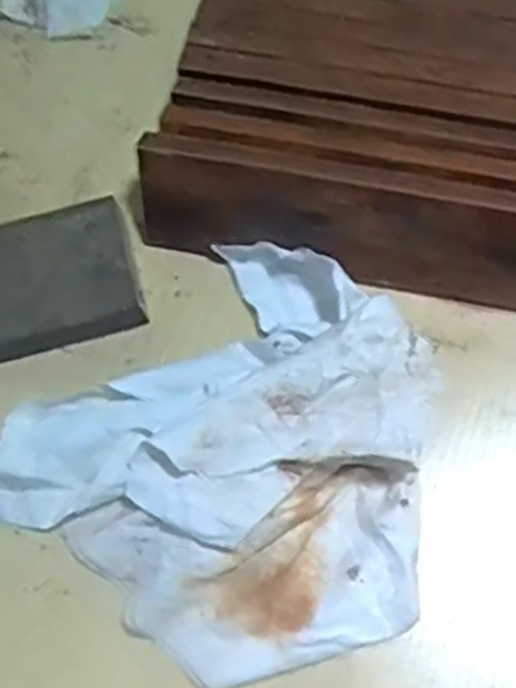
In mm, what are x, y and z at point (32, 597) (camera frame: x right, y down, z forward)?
(-114, 129, 454)

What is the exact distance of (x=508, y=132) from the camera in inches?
18.01

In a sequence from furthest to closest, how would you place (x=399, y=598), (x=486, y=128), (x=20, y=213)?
1. (x=20, y=213)
2. (x=486, y=128)
3. (x=399, y=598)

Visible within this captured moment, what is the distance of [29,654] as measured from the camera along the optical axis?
1.457ft

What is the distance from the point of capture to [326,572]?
16.94 inches

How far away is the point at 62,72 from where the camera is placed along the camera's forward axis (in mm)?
549

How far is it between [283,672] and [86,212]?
26.5 cm

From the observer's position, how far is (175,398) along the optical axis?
45.5cm

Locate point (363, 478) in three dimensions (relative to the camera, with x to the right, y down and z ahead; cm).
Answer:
(5.5, 7.0, 45.0)

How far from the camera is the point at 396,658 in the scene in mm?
420

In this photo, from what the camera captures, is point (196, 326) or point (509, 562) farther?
point (196, 326)

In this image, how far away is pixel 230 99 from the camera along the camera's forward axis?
1.545 feet

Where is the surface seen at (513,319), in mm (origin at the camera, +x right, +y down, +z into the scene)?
(143, -13, 484)

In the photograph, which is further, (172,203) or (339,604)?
(172,203)

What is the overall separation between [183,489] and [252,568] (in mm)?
52

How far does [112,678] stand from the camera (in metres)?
0.43

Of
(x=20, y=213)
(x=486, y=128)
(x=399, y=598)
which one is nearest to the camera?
(x=399, y=598)

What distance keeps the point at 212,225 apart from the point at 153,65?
0.13 meters

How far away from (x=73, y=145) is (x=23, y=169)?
3.3cm

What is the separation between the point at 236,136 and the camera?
46.2 cm

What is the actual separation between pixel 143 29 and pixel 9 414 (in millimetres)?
249

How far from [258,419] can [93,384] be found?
0.10 meters

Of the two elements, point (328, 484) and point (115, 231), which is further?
point (115, 231)
